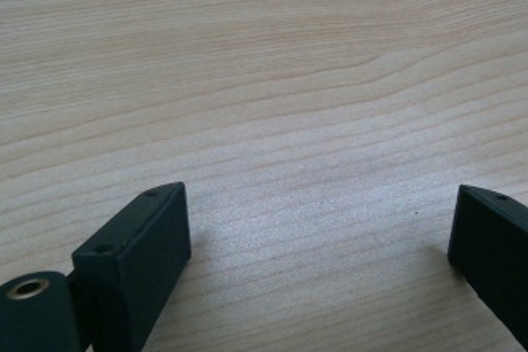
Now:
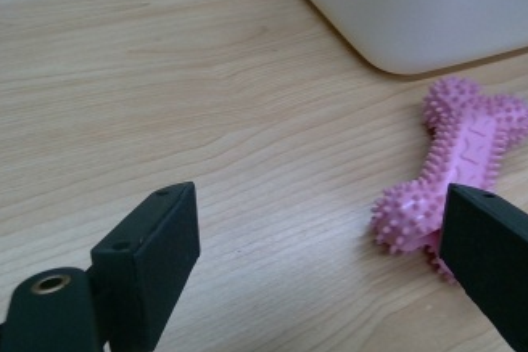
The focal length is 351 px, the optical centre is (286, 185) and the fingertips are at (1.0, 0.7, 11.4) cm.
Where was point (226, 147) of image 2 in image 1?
[387, 70]
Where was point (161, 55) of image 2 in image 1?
out of view
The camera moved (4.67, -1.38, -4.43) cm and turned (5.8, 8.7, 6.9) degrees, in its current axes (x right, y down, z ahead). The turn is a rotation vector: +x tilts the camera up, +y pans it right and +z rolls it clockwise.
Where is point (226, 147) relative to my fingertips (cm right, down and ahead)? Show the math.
In image 1: (387, 70)
Lens distortion: small
Without the rotation = (387, 70) rotated by (-5.8, -8.7, -6.9) degrees = (318, 103)
Disparity in x = 318 − 226 = 92 px
Pixels from centre = 318 − 286 = 32 px
Depth = (focal length × move right − pixels from centre × move ahead) / disparity = (351 × 4.67 − 32 × (-4.43)) / 92 = (1639.17 − (-141.76)) / 92 = 1780.93 / 92 = 19.4 cm
Right of the camera = (x − centre x) × depth / focal length = (226 − 286) × 19.4 / 351 = -3.3 cm
Down from the camera = (y − centre y) × depth / focal length = (147 − 185) × 19.4 / 351 = -2.1 cm
Offset = (right, down, depth) − fingertips = (-3.3, -2.1, 19.4) − (1.0, 0.7, 11.4) = (-4.3, -2.8, 8.0) cm
Between the fingers? no
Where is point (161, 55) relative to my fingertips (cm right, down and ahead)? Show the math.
In image 1: out of view, so can't triangulate
Estimated depth ≈ 23.2 cm
Right of the camera = (x − centre x) × depth / focal length = (161 − 286) × 23.2 / 351 = -8.3 cm
Down from the camera = (y − centre y) × depth / focal length = (55 − 185) × 23.2 / 351 = -8.6 cm
Offset = (right, down, depth) − fingertips = (-8.3, -8.6, 23.2) − (1.0, 0.7, 11.4) = (-9.3, -9.3, 11.8) cm
Between the fingers? no
